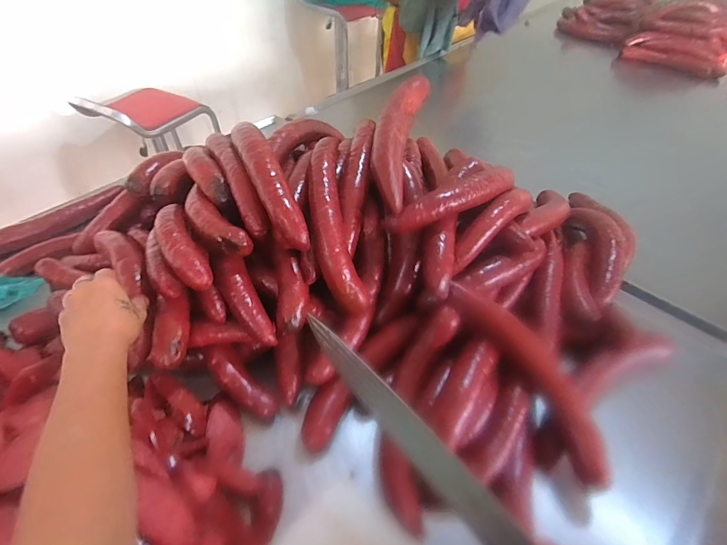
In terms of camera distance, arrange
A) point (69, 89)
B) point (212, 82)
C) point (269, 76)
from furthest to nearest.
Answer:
point (269, 76) > point (212, 82) > point (69, 89)

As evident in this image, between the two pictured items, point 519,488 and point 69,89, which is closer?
point 519,488

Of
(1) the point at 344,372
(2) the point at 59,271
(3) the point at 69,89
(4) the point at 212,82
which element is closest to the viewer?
(1) the point at 344,372

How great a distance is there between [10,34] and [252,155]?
1753 millimetres

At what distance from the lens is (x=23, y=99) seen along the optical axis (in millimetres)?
1509

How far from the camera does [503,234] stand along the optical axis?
0.490 m

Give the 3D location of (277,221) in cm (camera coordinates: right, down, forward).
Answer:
(-10.1, -6.0, 43.3)

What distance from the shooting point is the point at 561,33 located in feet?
5.236

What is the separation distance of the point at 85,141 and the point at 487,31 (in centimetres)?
180.5

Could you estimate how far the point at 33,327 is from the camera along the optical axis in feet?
1.724

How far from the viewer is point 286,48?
226.2 cm

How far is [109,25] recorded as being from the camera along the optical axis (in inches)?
64.92

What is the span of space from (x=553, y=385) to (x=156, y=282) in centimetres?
47.6

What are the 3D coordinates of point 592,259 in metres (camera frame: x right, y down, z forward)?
(0.358, -0.019, 0.591)

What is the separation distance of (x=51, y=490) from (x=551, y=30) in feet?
6.683

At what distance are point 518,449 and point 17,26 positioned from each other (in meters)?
2.169

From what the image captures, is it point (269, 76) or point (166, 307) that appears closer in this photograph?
point (166, 307)

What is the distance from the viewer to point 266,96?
2.298m

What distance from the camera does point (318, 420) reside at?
442 millimetres

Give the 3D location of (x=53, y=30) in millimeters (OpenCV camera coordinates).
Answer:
(-1288, -1002, 1521)

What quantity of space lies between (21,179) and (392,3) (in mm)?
1692

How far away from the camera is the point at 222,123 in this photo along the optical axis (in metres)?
2.134
